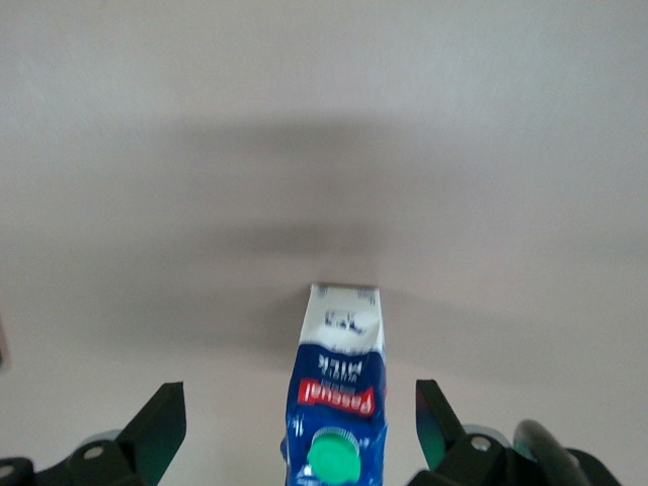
Input: Now find how far the milk at (338, 400) is from the point at (468, 423). In cm, please. Reply in plain English.
Output: As the crow flies, the point at (468, 423) to the milk at (338, 400) is 27.1 cm.
Input: Estimate how far the point at (134, 358) lies from the point at (105, 25) in the physical scene. In cm, please. Reply in plain English.
Output: A straight line from the point at (105, 25) to the point at (134, 358) would be 38.3 cm long.
Input: I want the one farther from the camera, the point at (126, 381) or the milk at (338, 400). Reply in plain English.
Output: Between the point at (126, 381) and the milk at (338, 400), the one lying at greater depth is the point at (126, 381).
Input: From the camera, how far is the point at (340, 444)? In cm, please. Reply in plain English.
Output: The distance between the lens and the point at (340, 444) is 25.1 cm.
Input: How far away does the point at (363, 229) sit from the point where this was shot? In cm, please. Reply in plain English.
Output: As far as I can tell, the point at (363, 229) is 40.6 cm from the camera.
Input: Is the point at (455, 106) more in the foreground than the point at (134, 358)? Write 1 for yes and 0 for no.
Output: 1
Input: Tell me the distance between the camera and the point at (468, 423). In cm, please. Reply in plain English.
Output: The point at (468, 423) appears at a camera distance of 46.5 cm.
